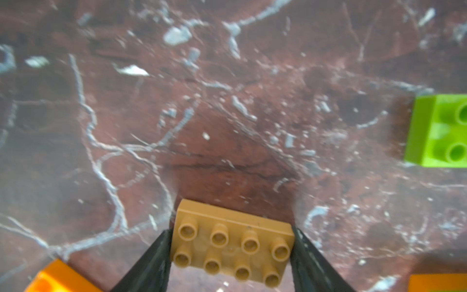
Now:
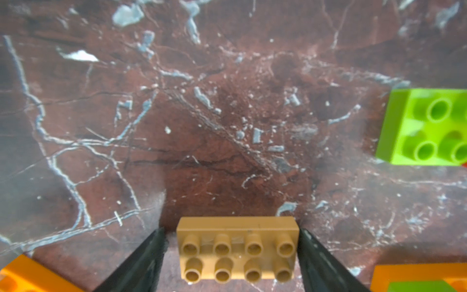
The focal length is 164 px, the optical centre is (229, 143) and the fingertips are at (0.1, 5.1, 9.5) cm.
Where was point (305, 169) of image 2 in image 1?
[335, 173]
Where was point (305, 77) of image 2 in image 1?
[334, 86]
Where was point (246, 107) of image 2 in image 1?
[280, 114]
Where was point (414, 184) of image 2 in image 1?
[444, 188]
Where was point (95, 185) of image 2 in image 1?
[134, 189]
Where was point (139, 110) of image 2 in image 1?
[180, 118]
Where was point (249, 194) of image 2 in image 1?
[281, 198]
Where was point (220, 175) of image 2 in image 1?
[253, 179]
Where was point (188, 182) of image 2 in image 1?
[222, 186]
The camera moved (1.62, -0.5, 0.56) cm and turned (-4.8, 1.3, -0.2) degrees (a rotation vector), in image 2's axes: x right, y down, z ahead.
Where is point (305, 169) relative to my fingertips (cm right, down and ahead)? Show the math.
In image 1: (335, 173)
Lens distortion: small
Corrected for the turn = (335, 173) rotated by (4.8, -1.3, 0.2) degrees = (329, 159)
Parallax in x = 329 - 305 = 24 px
Pixels from centre = 329 - 229 = 100 px
Depth = (focal length · move right - pixels from centre · move ahead) / parallax = (164 · 1.62 - 100 · 0.56) / 24 = (265.68 - 56) / 24 = 209.68 / 24 = 8.7 cm
Right of the camera = (x - centre x) · depth / focal length = (305 - 229) · 8.7 / 164 = 4.0 cm
Down from the camera = (y - centre y) · depth / focal length = (169 - 143) · 8.7 / 164 = 1.4 cm
From the fingertips = (right, down, depth) - fingertips = (4.0, 1.4, 8.7) - (0.1, 5.1, 9.5) = (3.9, -3.7, -0.8) cm
Between the fingers? no
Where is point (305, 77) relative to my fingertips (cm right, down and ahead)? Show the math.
In image 1: (334, 86)
Lens distortion: small
Corrected for the turn = (334, 86) rotated by (4.8, -1.3, 0.2) degrees = (332, 71)
Parallax in x = 332 - 305 = 27 px
Pixels from centre = 332 - 229 = 103 px
Depth = (focal length · move right - pixels from centre · move ahead) / parallax = (164 · 1.62 - 103 · 0.56) / 27 = (265.68 - 57.68) / 27 = 208 / 27 = 7.7 cm
Right of the camera ≈ 3.6 cm
Down from the camera ≈ -2.9 cm
From the fingertips = (right, down, depth) - fingertips = (3.6, -2.9, 7.7) - (0.1, 5.1, 9.5) = (3.5, -8.0, -1.8) cm
Between the fingers? no
